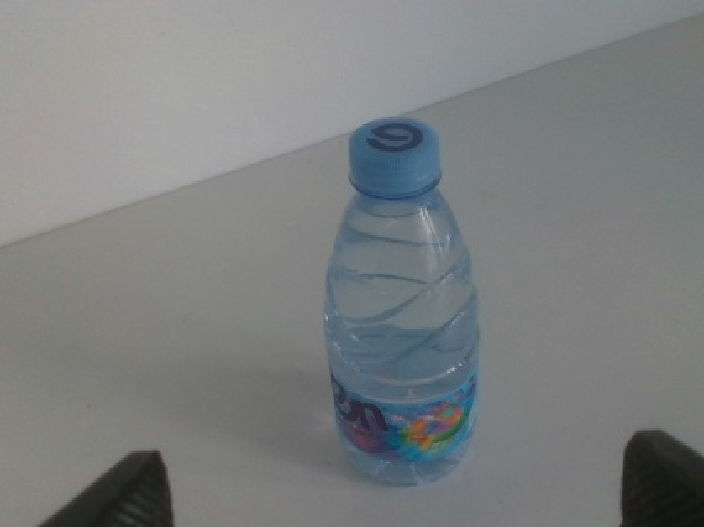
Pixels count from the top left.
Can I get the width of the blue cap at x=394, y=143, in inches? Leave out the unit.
1.2
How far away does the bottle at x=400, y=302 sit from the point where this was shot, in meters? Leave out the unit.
0.285
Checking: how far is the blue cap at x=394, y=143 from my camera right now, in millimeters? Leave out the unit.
258
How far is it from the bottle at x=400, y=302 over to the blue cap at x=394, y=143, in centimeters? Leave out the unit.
6.0
